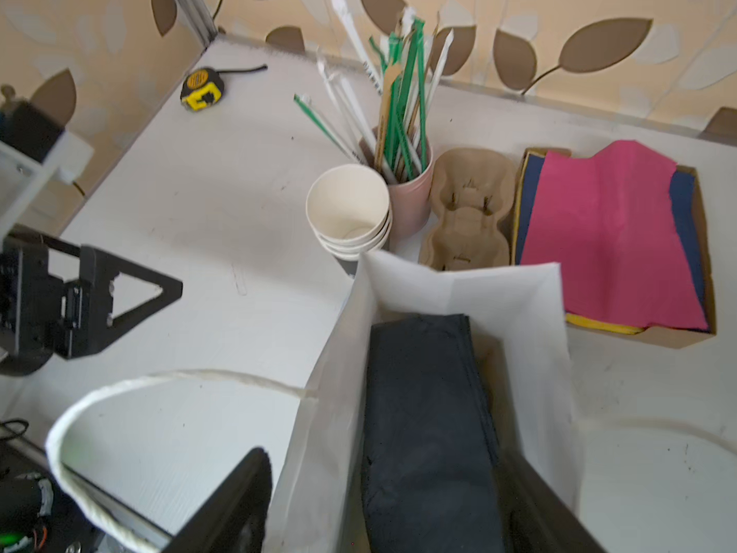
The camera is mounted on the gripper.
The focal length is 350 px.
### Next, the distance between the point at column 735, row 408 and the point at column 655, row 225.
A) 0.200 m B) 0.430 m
A

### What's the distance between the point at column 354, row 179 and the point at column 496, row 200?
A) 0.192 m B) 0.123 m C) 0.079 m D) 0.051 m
A

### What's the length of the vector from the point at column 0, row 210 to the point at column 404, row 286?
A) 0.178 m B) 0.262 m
B

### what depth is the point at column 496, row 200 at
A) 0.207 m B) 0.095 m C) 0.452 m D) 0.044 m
C

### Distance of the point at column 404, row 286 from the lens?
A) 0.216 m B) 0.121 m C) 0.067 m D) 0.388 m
A

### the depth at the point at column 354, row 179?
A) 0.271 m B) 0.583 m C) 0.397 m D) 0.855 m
C

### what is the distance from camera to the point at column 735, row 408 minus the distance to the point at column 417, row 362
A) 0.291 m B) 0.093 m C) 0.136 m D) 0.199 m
C

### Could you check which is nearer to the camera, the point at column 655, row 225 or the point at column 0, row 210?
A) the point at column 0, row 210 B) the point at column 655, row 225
A

